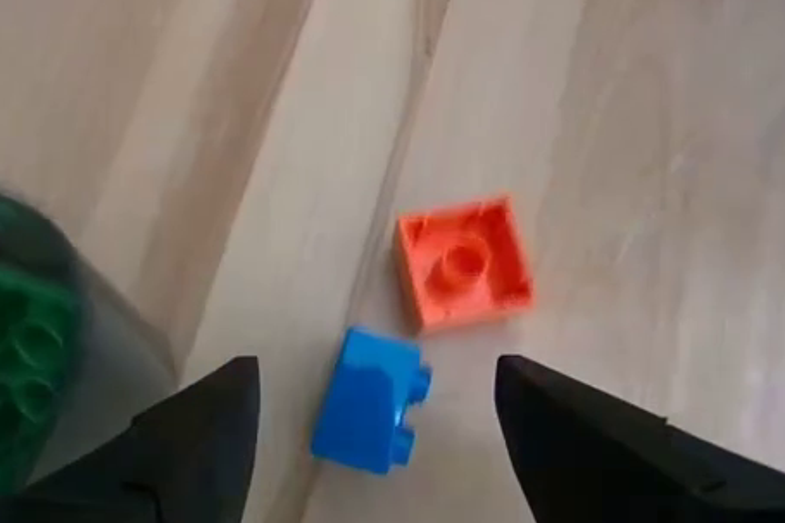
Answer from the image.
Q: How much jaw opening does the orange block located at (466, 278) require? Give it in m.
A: 0.035 meters.
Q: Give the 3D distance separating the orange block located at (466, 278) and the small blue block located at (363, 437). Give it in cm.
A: 5.2 centimeters.
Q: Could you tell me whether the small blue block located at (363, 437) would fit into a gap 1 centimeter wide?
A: No.
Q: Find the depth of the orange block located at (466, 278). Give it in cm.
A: 15.5 centimeters.
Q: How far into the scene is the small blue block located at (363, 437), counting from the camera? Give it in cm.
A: 14.8 centimeters.
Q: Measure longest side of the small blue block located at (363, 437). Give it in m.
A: 0.035 meters.
